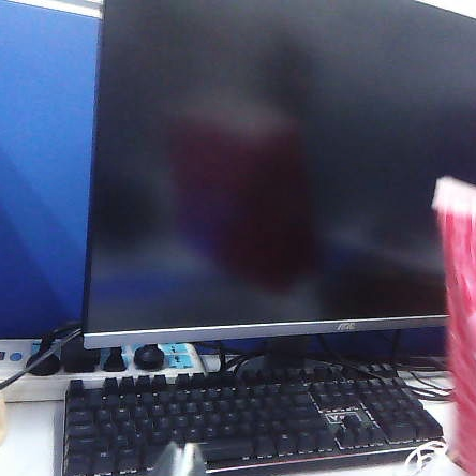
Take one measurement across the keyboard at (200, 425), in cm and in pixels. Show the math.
Actual span ~ 42.6 cm
Endpoints: (64, 439), (420, 403)
Apparent span = sqrt((420 - 64)**2 + (439 - 403)**2) = 358 px
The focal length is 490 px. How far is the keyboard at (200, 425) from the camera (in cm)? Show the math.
Distance = focal length * actual span / apparent span = 490 * 42.6 / 358 = 58.3 cm
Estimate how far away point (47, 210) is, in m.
0.621
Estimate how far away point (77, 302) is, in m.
0.676
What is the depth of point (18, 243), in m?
0.627
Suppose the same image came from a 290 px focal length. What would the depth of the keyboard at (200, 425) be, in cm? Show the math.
Distance = focal length * actual span / apparent span = 290 * 42.6 / 358 = 34.5 cm
